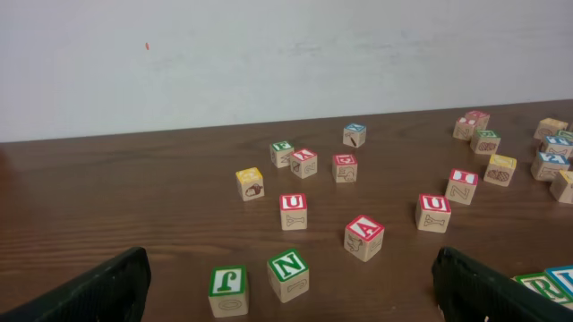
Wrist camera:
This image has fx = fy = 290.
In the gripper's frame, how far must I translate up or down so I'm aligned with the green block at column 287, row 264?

12.7 centimeters down

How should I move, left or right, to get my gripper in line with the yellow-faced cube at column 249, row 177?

left

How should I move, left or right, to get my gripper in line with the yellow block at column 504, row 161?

right

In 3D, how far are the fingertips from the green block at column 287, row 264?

17.7 centimeters

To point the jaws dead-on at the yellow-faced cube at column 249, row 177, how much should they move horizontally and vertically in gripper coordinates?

5.2 centimeters to the left; 11.7 centimeters down

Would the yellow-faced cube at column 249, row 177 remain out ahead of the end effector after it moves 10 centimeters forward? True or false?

true

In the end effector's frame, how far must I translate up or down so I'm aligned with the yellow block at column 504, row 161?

10.0 centimeters down

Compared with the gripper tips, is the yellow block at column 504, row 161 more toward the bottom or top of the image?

top

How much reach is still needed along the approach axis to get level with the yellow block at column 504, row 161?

28.3 centimeters

